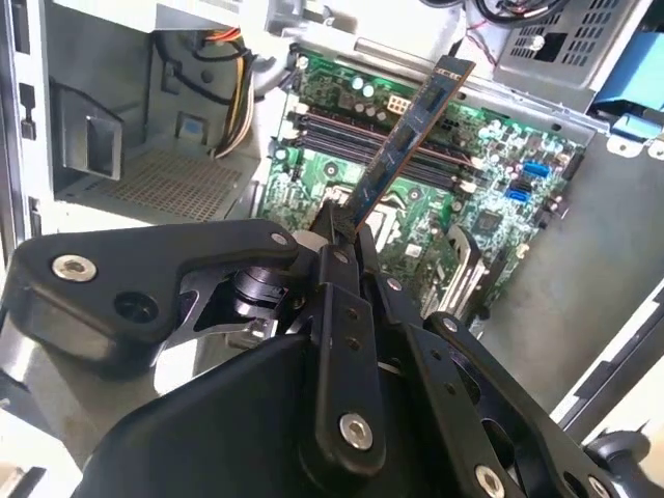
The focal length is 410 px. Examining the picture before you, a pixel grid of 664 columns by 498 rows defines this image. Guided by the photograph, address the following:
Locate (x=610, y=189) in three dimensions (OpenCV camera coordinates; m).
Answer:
(0.205, -0.043, 0.298)

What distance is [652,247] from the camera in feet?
0.829

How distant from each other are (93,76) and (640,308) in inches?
13.01

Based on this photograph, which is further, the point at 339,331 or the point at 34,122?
the point at 34,122

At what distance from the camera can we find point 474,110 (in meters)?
0.320

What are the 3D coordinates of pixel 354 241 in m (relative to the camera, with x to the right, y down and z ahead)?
(0.008, -0.002, 0.142)

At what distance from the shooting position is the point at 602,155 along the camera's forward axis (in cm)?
31.5

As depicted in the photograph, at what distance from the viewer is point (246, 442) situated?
61 millimetres

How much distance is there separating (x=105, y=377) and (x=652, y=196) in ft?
1.042

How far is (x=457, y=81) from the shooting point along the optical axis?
0.435 ft

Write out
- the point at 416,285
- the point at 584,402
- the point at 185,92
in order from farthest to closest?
the point at 416,285 > the point at 185,92 > the point at 584,402

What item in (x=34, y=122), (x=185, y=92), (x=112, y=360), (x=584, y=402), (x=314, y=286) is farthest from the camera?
(x=185, y=92)

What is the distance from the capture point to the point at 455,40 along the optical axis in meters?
0.313

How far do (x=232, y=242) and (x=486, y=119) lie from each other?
286 millimetres

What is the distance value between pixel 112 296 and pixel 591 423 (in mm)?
297

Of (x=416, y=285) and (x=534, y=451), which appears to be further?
(x=416, y=285)

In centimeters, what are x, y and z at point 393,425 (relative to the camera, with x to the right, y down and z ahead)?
(1.2, 3.3, 7.6)

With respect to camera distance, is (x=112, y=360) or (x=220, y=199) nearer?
(x=112, y=360)

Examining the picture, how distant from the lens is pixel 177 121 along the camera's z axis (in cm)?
33.9

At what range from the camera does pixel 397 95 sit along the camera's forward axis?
310 mm

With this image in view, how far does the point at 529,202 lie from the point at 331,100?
0.628ft

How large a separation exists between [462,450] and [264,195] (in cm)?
31.6

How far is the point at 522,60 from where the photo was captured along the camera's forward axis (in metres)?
0.273
